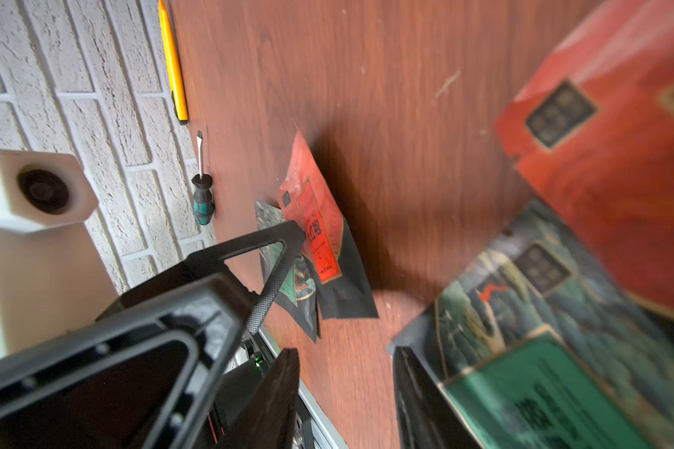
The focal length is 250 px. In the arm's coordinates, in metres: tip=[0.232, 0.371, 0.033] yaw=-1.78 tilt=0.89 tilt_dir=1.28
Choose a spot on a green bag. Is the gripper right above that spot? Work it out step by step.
Green bag: at (545, 388)
Spot straight below the gripper: (397, 327)
Gap right in the image ≈ 0.050 m
Gap up in the image ≈ 0.019 m, ignoring height (the point only appears below the landing spot because of the viewpoint)
Image right, in the arm's axes = (cos(yaw), sin(yaw)) = (cos(-1.78), sin(-1.78)) = (-0.208, -0.978)
Image up, in the arm's axes = (-sin(yaw), cos(yaw)) = (0.978, -0.208)
Move = gap right × image right + gap up × image up = 0.050 × (-0.208, -0.978) + 0.019 × (0.978, -0.208) = (0.008, -0.053) m
New position = tip + move = (0.232, 0.371) + (0.008, -0.053) = (0.240, 0.318) m
Distance to move = √(0.008² + (-0.053)²) = 0.054 m
Lined up (within 0.02 m)? 0.054 ≥ 0.02, so no
